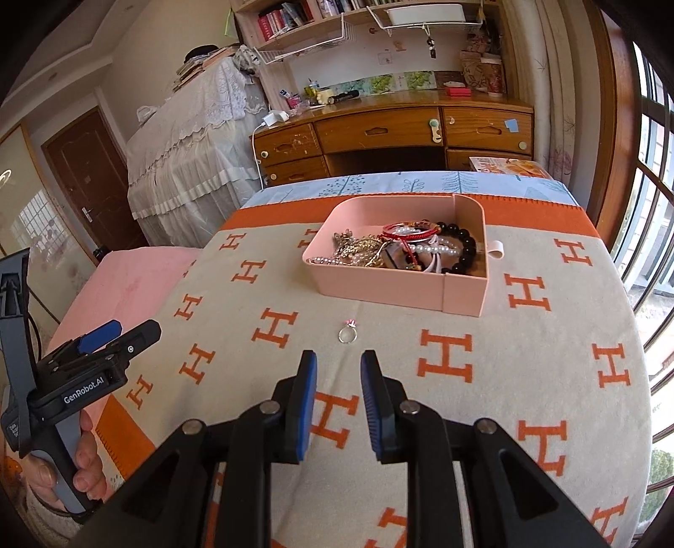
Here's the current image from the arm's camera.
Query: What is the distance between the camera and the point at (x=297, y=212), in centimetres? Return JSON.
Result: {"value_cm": 42.8}
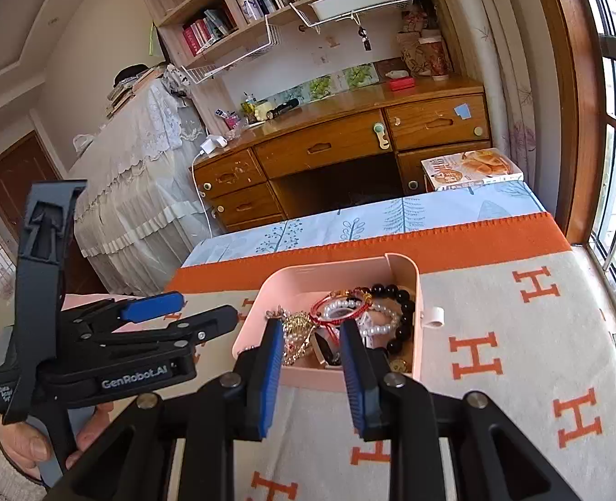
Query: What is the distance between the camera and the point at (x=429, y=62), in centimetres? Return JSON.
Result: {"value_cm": 77.7}
